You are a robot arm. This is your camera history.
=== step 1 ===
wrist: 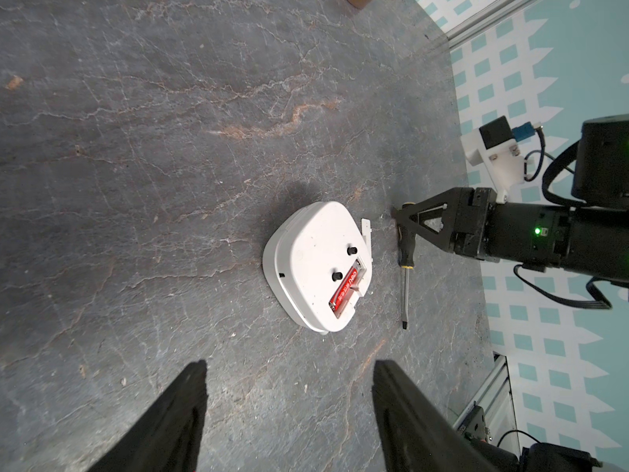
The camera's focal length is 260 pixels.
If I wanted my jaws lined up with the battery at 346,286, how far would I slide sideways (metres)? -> 0.052m to the right.
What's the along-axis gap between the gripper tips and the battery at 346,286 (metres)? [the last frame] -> ~0.120m.
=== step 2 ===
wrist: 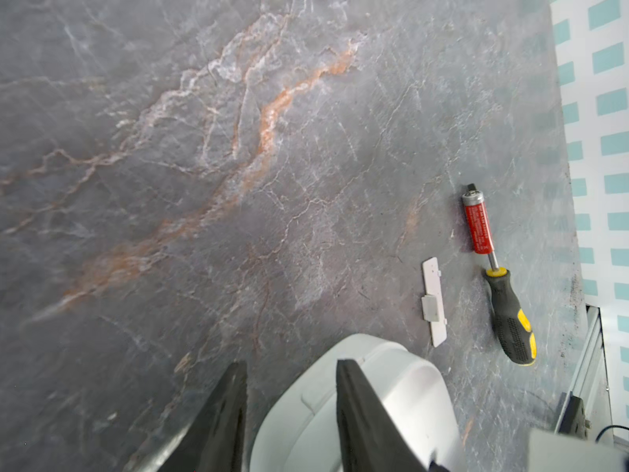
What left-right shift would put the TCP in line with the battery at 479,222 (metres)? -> 0.152m to the right.
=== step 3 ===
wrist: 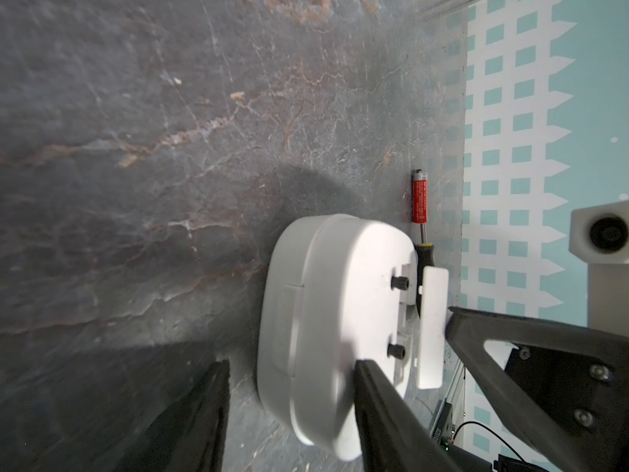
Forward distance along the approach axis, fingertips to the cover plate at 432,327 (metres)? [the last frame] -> ~0.048m.
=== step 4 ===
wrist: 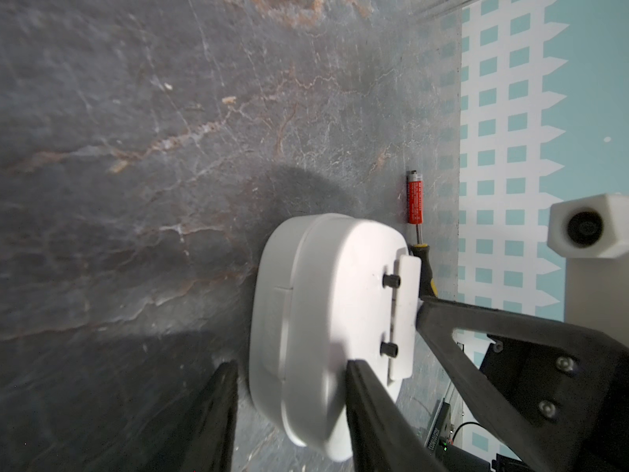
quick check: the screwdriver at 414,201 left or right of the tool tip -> Right.
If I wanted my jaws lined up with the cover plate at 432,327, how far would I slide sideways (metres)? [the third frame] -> 0.082m to the right.
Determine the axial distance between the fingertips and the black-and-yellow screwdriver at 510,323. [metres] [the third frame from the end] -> ~0.104m.
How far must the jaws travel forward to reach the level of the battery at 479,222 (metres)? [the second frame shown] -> ~0.126m.
